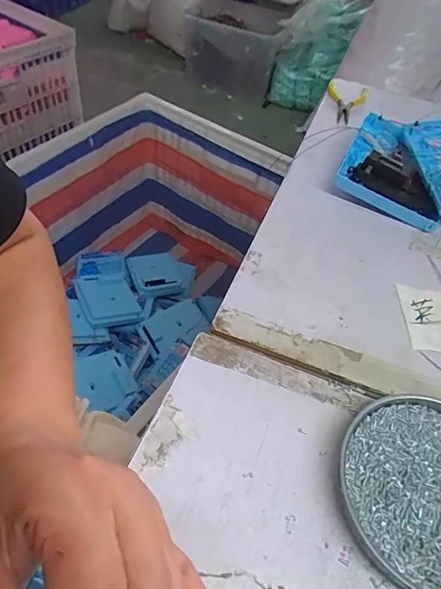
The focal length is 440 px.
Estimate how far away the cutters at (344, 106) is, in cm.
70.5
